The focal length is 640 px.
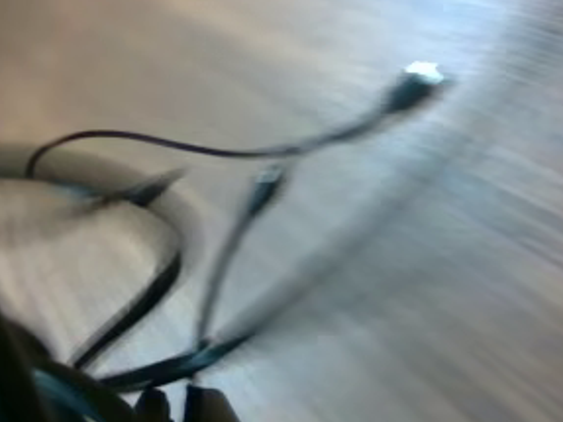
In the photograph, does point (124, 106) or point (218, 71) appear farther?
point (124, 106)

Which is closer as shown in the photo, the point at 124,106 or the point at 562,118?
the point at 562,118

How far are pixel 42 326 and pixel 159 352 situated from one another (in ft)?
0.446

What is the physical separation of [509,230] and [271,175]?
121 mm

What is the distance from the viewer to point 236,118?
0.350m

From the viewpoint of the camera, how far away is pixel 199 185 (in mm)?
362

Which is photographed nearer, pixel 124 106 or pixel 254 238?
pixel 254 238

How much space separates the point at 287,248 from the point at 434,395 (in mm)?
95

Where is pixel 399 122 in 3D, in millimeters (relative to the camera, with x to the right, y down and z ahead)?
(50, -39, 286)

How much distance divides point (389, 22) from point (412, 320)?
0.133 metres

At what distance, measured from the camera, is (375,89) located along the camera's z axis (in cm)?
29.6

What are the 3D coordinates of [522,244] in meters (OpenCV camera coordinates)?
(0.086, 0.012, 0.246)

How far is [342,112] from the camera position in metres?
0.306

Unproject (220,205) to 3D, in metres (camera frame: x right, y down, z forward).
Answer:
(-0.034, -0.003, 0.348)

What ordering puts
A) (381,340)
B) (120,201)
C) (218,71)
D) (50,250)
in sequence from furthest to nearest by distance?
(50,250) > (120,201) > (218,71) > (381,340)

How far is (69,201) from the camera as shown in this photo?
0.448 m

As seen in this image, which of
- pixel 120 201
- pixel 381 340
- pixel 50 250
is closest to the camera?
pixel 381 340

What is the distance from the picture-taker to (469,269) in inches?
10.09

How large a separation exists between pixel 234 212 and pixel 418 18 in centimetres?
13.2

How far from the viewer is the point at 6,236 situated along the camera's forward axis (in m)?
0.505

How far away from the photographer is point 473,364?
0.250 m

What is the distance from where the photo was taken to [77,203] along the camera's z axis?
0.442m

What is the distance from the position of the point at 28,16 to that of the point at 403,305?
0.446 metres
